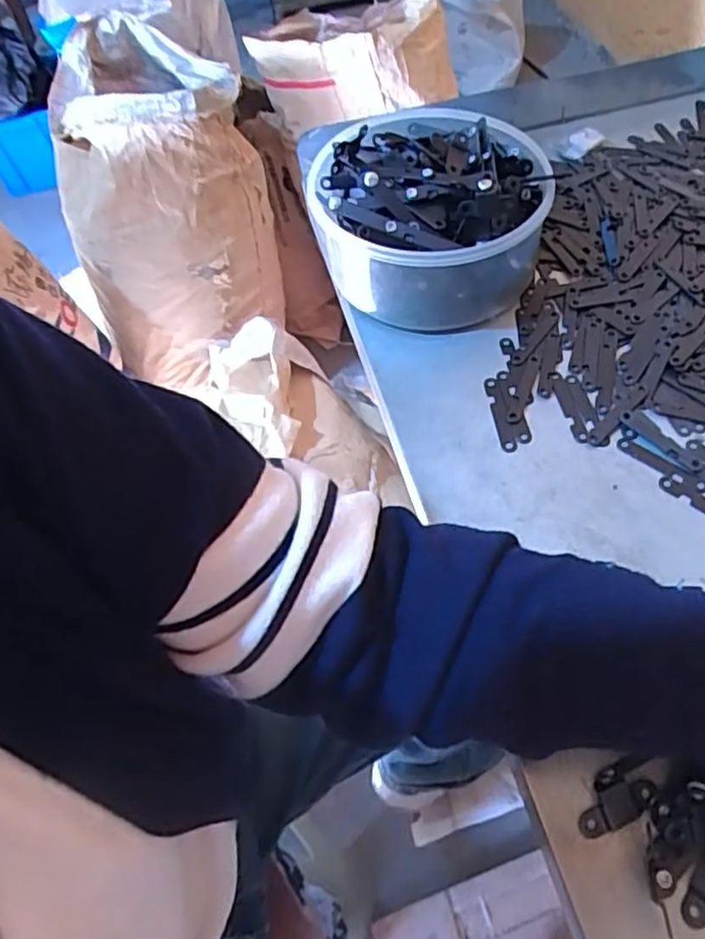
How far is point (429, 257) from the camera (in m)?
0.395
